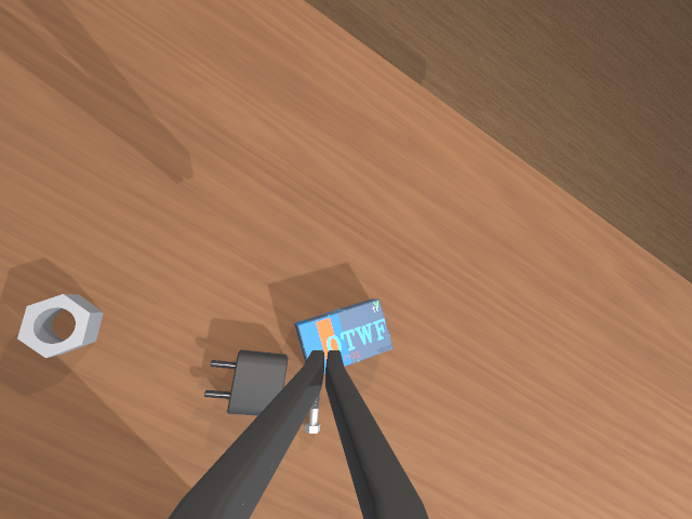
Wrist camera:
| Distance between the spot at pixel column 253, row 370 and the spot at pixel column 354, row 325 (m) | 0.073 metres |
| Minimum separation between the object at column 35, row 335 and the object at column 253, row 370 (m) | 0.072 metres |
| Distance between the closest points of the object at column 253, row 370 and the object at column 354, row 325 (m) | 0.011 metres |
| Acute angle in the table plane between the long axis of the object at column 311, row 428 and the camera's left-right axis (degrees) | 85 degrees |
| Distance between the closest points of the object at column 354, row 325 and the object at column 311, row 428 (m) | 0.009 metres |
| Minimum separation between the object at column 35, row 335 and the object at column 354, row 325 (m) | 0.123 metres |
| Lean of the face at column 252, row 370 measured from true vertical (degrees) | 90 degrees |
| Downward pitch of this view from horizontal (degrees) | 74 degrees |
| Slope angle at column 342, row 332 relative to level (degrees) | 0 degrees |
